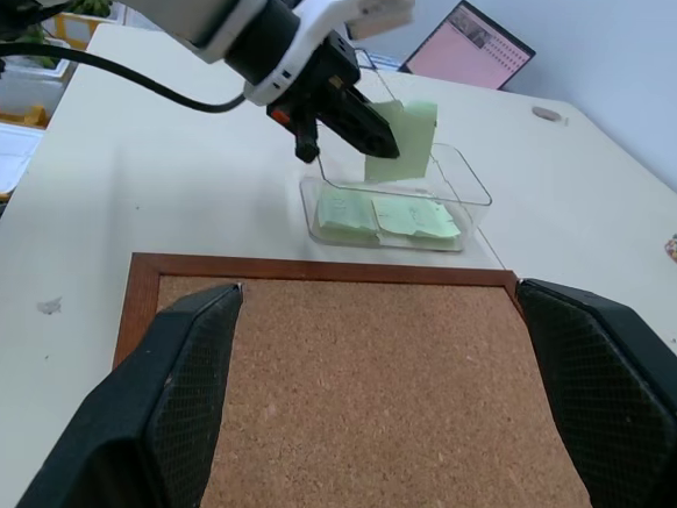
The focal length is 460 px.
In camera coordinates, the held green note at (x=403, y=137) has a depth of 34.9 cm.
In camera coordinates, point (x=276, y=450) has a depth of 22.3 cm.
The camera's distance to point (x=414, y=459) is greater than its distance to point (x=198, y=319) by 16.4 cm.
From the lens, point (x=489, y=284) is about 36.7 cm away.
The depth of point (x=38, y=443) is 20.0 cm.
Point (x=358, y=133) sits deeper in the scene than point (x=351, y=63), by 4.4 cm.
